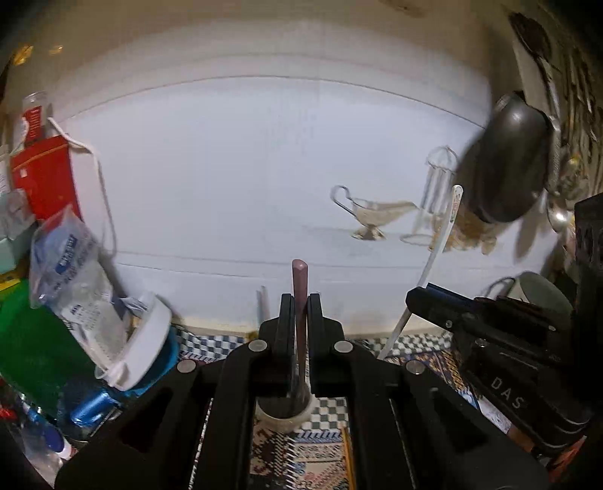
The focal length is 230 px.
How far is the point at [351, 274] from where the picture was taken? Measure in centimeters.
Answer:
37.3 cm.
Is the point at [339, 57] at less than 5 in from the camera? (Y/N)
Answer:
N.
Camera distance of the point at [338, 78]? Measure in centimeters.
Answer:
22.2 cm.
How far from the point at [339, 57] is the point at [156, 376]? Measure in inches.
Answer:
21.1 in.
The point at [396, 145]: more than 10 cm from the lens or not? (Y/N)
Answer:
Y.
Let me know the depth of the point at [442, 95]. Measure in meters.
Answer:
0.225 m.
